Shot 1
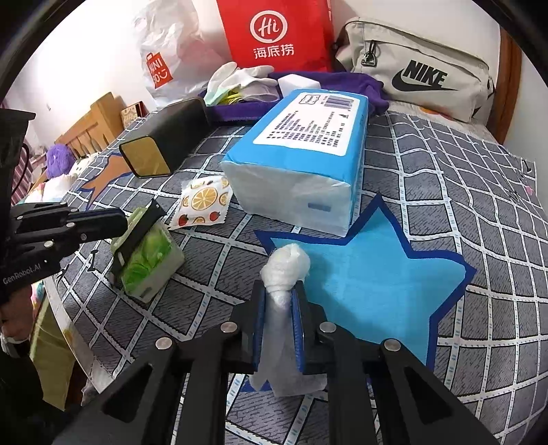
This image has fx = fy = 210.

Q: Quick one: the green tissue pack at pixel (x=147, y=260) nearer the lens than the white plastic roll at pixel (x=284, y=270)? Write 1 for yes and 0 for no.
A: 0
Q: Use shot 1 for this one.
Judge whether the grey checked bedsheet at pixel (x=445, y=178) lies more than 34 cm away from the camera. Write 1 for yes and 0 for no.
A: 0
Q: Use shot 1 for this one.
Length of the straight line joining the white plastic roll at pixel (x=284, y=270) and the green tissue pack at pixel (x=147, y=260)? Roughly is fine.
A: 10 cm
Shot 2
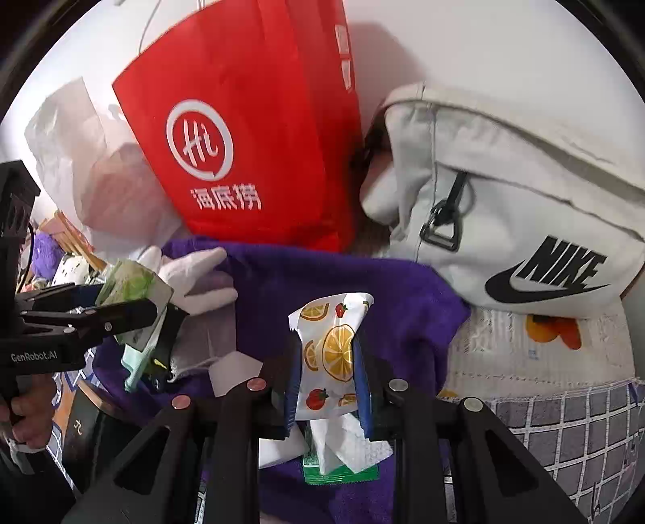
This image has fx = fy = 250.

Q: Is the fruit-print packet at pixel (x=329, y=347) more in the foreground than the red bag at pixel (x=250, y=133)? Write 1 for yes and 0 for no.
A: 1
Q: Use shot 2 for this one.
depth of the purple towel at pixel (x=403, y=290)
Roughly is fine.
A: 20 cm
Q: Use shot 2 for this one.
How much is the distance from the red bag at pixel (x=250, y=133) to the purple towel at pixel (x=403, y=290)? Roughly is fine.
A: 17 cm
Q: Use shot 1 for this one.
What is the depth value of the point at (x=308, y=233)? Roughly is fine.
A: 15 cm
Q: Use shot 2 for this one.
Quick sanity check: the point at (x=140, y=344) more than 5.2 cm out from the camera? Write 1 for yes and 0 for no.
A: 1
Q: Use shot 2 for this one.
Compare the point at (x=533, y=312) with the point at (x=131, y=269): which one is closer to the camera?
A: the point at (x=131, y=269)
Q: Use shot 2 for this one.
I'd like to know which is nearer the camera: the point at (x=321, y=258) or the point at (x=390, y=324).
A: the point at (x=390, y=324)
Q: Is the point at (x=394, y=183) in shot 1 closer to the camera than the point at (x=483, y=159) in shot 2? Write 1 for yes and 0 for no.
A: 0
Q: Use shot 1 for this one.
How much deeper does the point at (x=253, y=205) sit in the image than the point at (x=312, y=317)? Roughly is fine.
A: 7 cm
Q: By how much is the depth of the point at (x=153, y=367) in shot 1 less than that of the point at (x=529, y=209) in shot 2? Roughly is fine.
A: 7 cm
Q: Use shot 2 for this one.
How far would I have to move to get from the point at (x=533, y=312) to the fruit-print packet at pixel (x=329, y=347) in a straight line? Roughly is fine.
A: 20 cm
